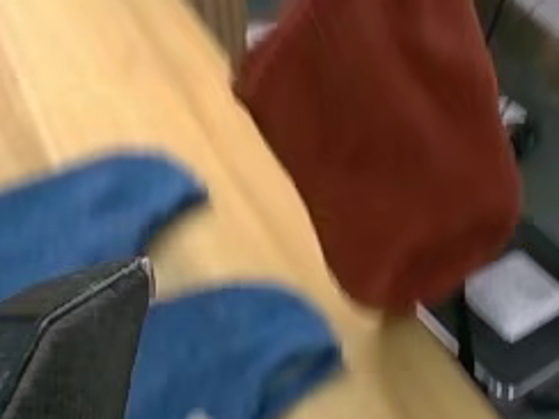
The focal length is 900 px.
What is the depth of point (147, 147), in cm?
43.3
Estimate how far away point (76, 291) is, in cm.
8.8
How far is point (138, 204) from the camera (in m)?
0.389
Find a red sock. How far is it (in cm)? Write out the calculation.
Position in the image: (369, 90)
Endpoints: (248, 107), (482, 43)
Size in pixels = sqrt((482 - 248)**2 + (107 - 43)**2) = 243 px
Actual size ~ 7.4 cm
Distance from the camera = focal length * actual size / size in pixels = 900 * 7.4 / 243 = 27.4 cm
